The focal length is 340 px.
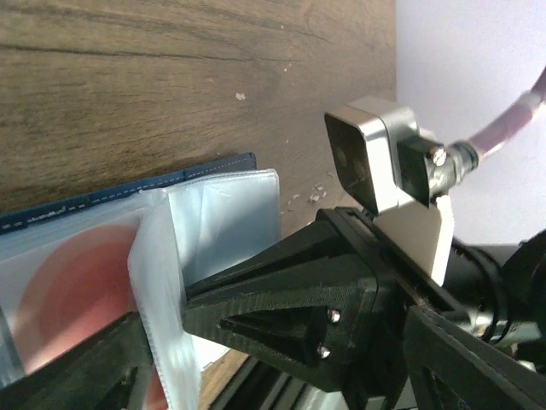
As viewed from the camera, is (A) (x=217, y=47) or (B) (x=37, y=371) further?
(A) (x=217, y=47)

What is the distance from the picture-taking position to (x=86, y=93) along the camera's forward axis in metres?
0.114

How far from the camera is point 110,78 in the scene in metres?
0.121

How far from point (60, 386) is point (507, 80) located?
27.02 inches

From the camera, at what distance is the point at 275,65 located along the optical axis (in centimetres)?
22.2

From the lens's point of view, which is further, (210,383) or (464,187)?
(464,187)

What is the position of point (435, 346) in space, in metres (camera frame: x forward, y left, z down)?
(0.077, -0.037, 0.032)

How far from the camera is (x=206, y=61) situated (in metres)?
0.165

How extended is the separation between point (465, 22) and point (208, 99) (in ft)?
1.866

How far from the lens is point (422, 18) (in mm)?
568

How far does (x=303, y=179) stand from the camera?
270 millimetres

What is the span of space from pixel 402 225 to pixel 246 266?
7.5 centimetres

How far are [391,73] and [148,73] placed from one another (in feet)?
1.608

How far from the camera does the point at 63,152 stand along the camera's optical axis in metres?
0.109

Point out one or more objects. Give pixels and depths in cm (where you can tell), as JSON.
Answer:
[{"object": "upturned clear sleeve", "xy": [160, 283]}, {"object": "holder", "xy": [129, 188], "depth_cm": 13.0}, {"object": "red-circle card", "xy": [68, 289], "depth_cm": 10.5}]

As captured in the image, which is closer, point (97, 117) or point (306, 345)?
point (97, 117)

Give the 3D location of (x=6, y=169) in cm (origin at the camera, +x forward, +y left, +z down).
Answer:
(9.5, 7.8, -1.1)

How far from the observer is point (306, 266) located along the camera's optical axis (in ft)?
0.476
